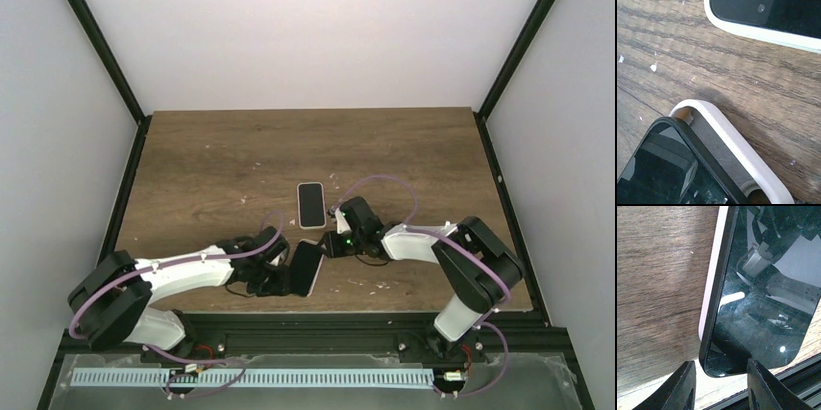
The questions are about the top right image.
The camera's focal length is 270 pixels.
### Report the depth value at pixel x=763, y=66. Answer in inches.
Looks like 4.3 in.

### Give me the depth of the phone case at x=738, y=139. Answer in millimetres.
Close to 105 mm.

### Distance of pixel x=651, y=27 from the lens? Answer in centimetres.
About 16.0 cm from the camera.

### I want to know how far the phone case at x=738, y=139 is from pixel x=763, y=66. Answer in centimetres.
The distance is about 3.2 cm.

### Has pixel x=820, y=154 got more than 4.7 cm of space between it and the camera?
Yes.

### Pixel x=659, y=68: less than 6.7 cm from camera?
No.

